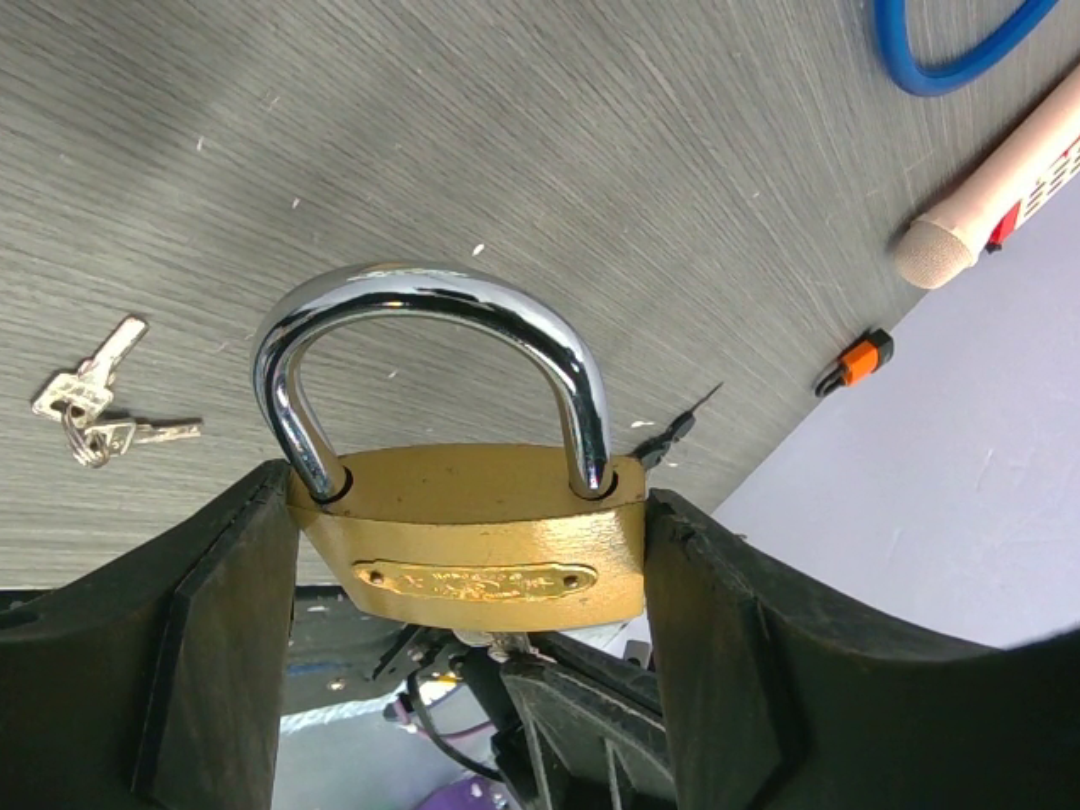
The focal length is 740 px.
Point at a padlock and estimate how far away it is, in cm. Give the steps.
Pixel: (474, 535)
Edges: (282, 447), (608, 447)
Size in pixels = 608 - 282 = 326 px
Real size ≈ 5.7 cm
Depth = focal length · real size / size in pixels = 740 · 5.7 / 326 = 12.9 cm
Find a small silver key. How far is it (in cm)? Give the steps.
Pixel: (75, 389)
Edges: (52, 420), (147, 325)
Size in pixels = √((147 - 52)² + (420 - 325)²) = 134 px
Real size ≈ 4.1 cm
Depth = focal length · real size / size in pixels = 740 · 4.1 / 134 = 22.6 cm
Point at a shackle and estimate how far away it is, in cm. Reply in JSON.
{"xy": [374, 289], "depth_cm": 10.4}
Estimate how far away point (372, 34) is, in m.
0.20
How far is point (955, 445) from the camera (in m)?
0.66
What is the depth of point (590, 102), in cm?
26.5
